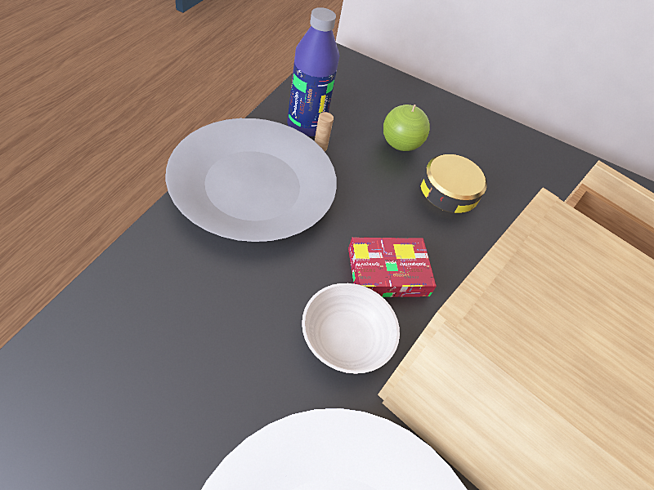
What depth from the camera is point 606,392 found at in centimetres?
33.3

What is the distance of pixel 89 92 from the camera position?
193.0cm

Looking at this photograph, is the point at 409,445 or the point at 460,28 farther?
the point at 460,28

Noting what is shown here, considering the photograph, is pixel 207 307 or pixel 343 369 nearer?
pixel 343 369

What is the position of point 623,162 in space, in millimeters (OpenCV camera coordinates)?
(515, -144, 840)

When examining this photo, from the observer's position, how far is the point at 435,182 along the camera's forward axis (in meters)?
0.637

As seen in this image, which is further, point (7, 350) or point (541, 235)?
point (7, 350)

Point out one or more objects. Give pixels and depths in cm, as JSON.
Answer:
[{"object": "bowl", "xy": [351, 328], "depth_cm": 52.4}, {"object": "plate", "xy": [251, 180], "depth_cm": 62.8}, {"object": "cylinder", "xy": [324, 130], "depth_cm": 65.4}, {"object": "box", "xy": [391, 266], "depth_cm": 55.6}]

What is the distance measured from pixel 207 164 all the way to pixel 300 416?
13.70 inches

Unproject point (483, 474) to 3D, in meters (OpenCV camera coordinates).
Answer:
(0.139, 0.205, 0.430)

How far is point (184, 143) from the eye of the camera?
62.3 cm

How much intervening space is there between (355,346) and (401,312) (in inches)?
2.93

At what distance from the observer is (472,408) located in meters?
0.382

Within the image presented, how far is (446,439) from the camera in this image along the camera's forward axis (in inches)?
17.27

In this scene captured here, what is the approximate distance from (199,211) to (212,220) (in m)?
0.019

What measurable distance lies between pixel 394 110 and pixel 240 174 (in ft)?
0.774

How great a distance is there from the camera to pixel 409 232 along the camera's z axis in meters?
0.624

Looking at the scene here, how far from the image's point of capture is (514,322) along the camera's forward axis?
0.355 m
